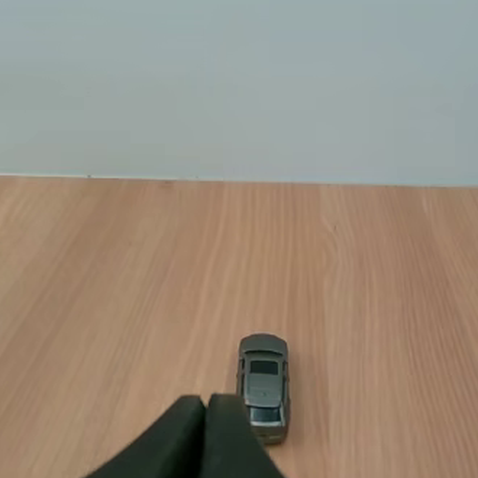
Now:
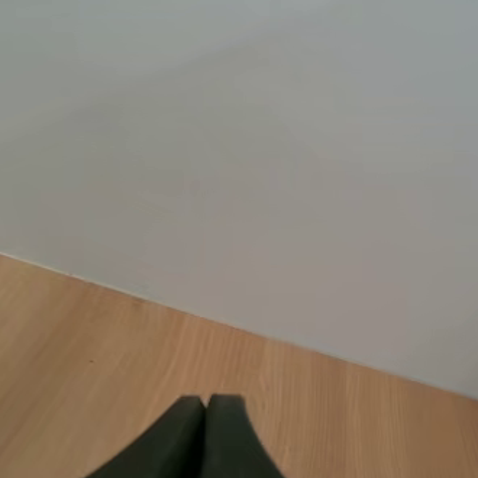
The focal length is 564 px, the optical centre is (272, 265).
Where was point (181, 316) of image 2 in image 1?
[219, 185]
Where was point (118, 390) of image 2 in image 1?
[166, 262]
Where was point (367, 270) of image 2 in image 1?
[412, 63]
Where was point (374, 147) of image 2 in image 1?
out of view
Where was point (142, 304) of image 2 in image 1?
[174, 184]
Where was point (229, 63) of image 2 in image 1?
out of view
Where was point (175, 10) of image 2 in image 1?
out of view
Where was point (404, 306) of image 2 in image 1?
[468, 96]
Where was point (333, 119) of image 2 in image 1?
out of view
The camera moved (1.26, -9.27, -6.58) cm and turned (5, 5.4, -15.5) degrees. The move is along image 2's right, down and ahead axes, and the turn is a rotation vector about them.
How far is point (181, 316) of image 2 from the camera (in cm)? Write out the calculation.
Match in image 1: (219, 185)
Lens distortion: small
Without the rotation = (219, 185) rotated by (-5, -5.4, 15.5) degrees = (183, 215)
Shift in y = 215 - 316 = -101 px
Pixels from centre = 215 - 265 = -50 px
Depth = (focal length * move down - pixels from centre * move ahead) / shift = (564 * (-9.27) - (-50) * (-6.58)) / (-101) = (-5228.28 - 329) / (-101) = -5557.28 / (-101) = 55.0 cm
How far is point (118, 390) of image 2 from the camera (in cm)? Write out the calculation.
Match in image 1: (166, 262)
Lens distortion: small
Without the rotation = (166, 262) rotated by (-5, -5.4, 15.5) degrees = (108, 275)
Shift in y = 275 - 390 = -115 px
Pixels from centre = 275 - 265 = 10 px
Depth = (focal length * move down - pixels from centre * move ahead) / shift = (564 * (-9.27) - 10 * (-6.58)) / (-115) = (-5228.28 - (-65.8)) / (-115) = -5162.48 / (-115) = 44.9 cm
